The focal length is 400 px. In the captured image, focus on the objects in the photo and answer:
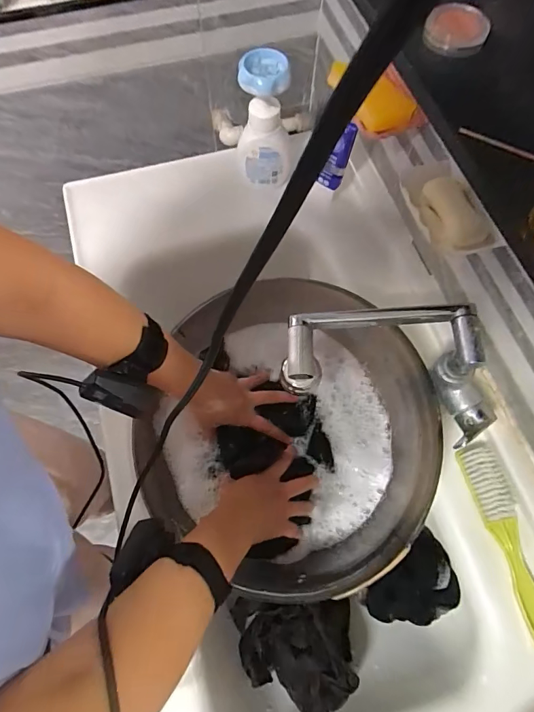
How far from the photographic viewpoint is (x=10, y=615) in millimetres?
257

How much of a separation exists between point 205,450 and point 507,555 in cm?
39.0

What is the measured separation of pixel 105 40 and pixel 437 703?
1006 millimetres

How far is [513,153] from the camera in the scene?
0.315 m

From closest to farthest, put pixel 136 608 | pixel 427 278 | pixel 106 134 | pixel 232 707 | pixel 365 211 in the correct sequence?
pixel 136 608 < pixel 232 707 < pixel 427 278 < pixel 365 211 < pixel 106 134

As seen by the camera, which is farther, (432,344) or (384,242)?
(384,242)

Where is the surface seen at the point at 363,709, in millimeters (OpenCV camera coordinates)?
(108, 397, 450)

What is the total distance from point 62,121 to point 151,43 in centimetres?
21.8

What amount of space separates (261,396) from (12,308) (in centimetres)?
33.4

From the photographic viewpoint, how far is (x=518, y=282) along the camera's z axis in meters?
0.436

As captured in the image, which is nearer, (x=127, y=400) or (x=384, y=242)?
(x=127, y=400)

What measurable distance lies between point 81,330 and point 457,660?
0.546m

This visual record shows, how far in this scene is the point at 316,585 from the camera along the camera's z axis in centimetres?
42.5

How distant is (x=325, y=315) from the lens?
430 mm

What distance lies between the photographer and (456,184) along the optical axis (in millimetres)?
463

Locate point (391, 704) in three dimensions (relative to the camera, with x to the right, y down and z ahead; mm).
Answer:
(139, 389, 448)

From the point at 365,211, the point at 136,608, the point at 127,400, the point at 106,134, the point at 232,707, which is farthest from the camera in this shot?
the point at 106,134

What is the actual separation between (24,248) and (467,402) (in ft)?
1.523

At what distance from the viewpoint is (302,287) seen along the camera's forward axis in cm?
54.3

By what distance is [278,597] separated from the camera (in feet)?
1.413

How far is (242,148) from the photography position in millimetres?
616

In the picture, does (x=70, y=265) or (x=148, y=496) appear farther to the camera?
(x=148, y=496)

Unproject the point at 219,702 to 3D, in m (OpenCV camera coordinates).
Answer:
(-0.057, 0.420, 0.487)
